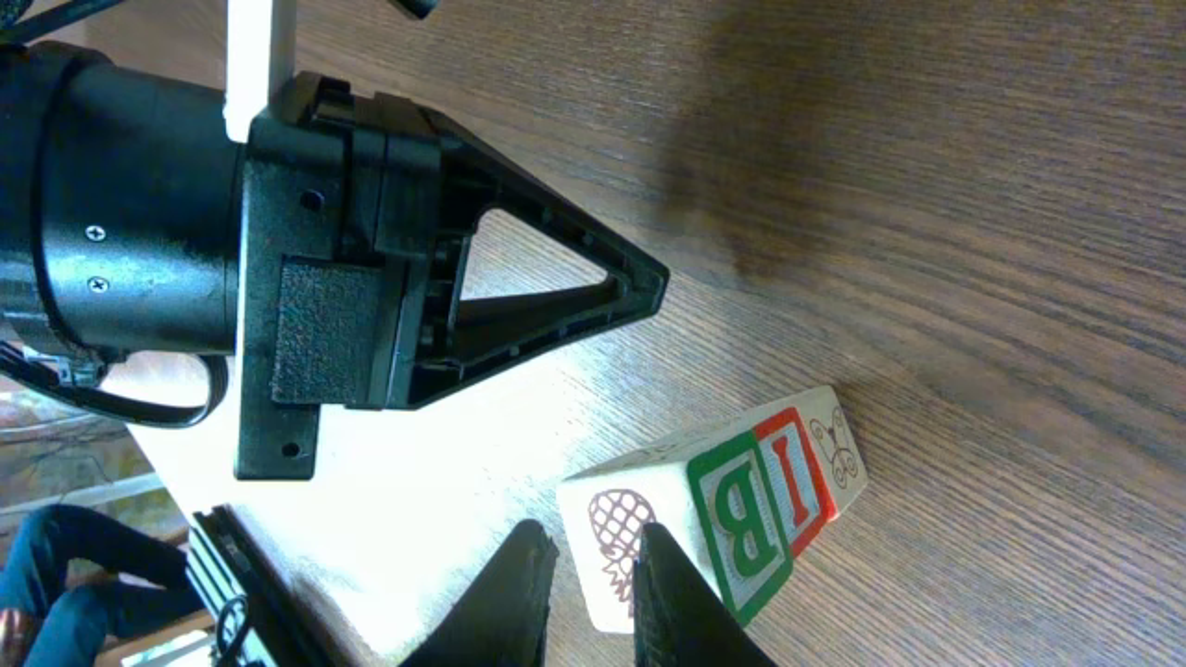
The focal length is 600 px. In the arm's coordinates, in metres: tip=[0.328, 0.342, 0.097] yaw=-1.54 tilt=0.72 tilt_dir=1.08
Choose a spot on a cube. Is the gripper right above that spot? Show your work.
Cube: pixel (747, 480)
Where the gripper would land: (631, 526)
Offset right in the image ≈ 0.012 m
Offset up in the image ≈ 0.005 m
Image right, in the arm's axes = (cos(yaw), sin(yaw)) = (cos(-1.54), sin(-1.54)) = (0.031, -1.000)
Image up, in the arm's axes = (-sin(yaw), cos(yaw)) = (1.000, 0.031)
Move = offset right * image right + offset up * image up = 0.012 * (0.031, -1.000) + 0.005 * (1.000, 0.031) = (0.005, -0.012) m
New position = tip + move = (0.328, 0.342) + (0.005, -0.012) = (0.333, 0.330) m
Distance to move = sqrt(0.005^2 + (-0.012)^2) = 0.013 m
Lined up (within 0.02 m)? 0.013 < 0.02, so yes
